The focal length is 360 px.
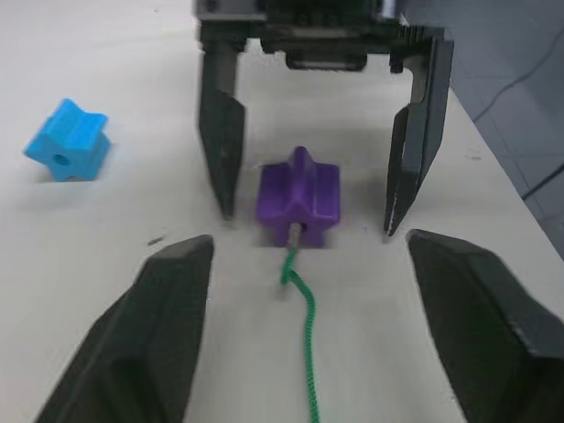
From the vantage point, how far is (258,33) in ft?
0.470

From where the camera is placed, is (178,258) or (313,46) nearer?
(178,258)

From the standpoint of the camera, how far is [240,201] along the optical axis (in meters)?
0.166

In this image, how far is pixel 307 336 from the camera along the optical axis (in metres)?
0.122

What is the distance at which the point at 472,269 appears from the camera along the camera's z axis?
0.069 m

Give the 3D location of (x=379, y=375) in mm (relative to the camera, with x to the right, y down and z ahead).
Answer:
(31, 53, 115)

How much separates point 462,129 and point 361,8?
0.343ft

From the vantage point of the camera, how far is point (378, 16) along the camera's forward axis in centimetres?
11.9

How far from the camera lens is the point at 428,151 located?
0.133m

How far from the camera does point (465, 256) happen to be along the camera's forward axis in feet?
0.239

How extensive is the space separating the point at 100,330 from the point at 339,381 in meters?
0.079

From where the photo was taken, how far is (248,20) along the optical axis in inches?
5.36

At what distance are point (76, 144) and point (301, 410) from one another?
15.1cm

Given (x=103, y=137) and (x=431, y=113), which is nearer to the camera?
(x=431, y=113)

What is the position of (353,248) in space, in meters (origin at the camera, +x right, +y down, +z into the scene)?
(0.029, 0.015, 0.149)

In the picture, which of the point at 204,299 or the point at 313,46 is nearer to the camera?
the point at 204,299

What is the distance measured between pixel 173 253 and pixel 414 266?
2.48 inches
